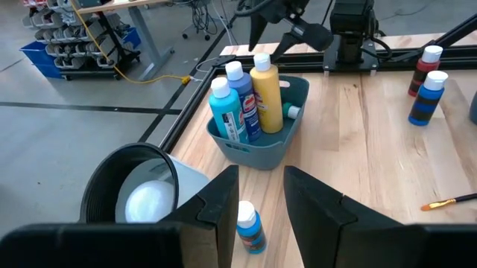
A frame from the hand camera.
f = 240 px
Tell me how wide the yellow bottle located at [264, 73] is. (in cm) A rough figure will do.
4

